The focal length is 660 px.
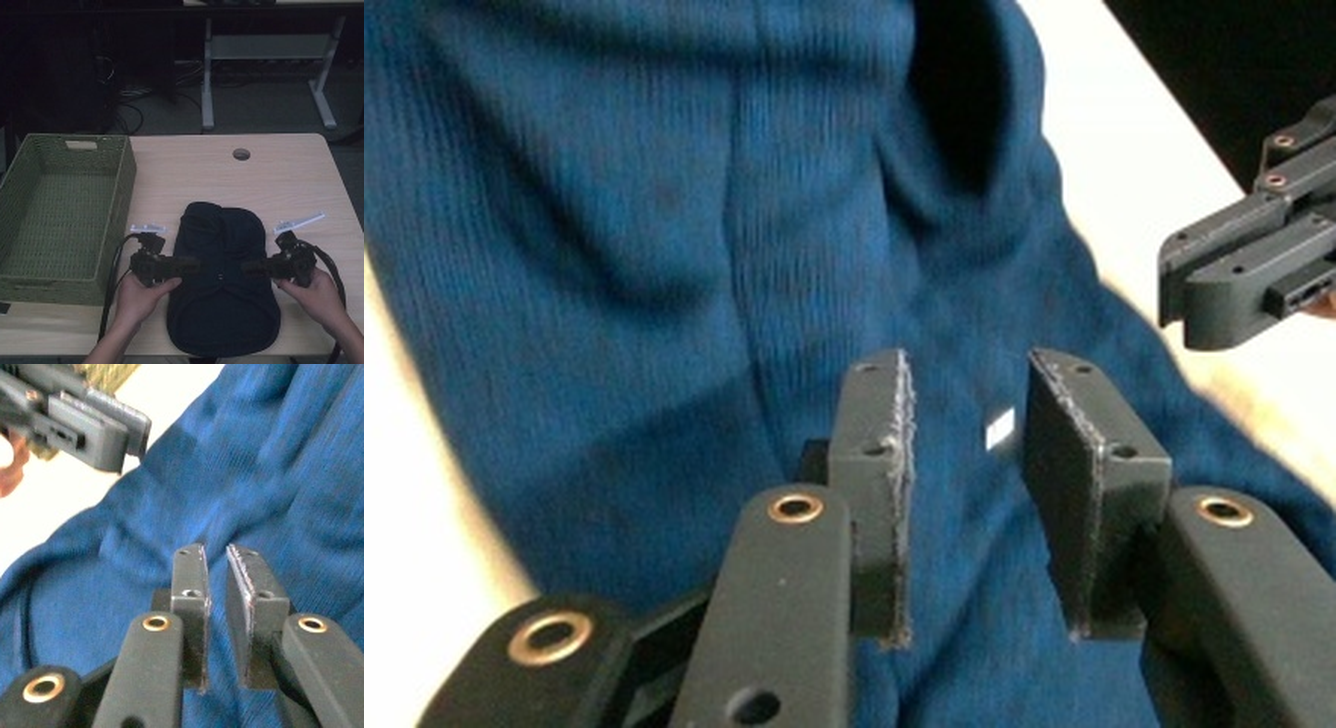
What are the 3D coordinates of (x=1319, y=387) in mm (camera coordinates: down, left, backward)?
(12, -249, -327)

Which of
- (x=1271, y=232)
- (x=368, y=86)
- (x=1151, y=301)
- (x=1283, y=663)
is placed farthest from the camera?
(x=1151, y=301)

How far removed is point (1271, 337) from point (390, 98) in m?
0.361

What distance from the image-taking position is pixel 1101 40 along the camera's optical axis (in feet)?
1.198

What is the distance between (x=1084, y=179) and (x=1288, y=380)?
15.0 cm

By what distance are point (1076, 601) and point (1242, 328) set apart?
11.0cm

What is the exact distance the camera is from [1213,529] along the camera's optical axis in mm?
64

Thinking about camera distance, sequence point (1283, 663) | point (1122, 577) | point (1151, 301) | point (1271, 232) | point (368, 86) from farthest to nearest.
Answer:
point (1151, 301), point (1271, 232), point (368, 86), point (1122, 577), point (1283, 663)

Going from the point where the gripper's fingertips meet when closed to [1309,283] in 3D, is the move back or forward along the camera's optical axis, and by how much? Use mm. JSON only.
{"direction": "forward", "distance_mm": 38}

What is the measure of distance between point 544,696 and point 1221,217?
18.0 cm

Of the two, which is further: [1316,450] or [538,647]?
[1316,450]

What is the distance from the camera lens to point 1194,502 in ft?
0.222

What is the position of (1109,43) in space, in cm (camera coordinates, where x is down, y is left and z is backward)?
(-18.7, -15.2, -37.0)

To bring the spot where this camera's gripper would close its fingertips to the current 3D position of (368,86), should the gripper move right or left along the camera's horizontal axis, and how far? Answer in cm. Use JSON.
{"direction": "left", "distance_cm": 11.1}

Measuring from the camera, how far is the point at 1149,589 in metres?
0.071

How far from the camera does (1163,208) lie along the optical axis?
31.4 centimetres

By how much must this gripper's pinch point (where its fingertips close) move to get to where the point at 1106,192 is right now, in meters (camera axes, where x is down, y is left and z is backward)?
(-0.085, -0.095, -0.174)

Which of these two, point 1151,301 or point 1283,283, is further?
point 1151,301

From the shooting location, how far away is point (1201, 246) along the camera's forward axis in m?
0.161

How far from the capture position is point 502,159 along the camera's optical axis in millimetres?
138

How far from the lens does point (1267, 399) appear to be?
29.0 cm

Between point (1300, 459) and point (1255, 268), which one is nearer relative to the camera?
point (1255, 268)

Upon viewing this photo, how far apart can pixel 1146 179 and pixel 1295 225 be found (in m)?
0.172

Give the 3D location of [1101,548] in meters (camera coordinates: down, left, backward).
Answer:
(0.021, -0.029, -0.074)

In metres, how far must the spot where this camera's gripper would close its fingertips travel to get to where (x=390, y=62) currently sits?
0.127

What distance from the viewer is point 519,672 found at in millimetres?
56

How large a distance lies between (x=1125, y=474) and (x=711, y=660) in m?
0.046
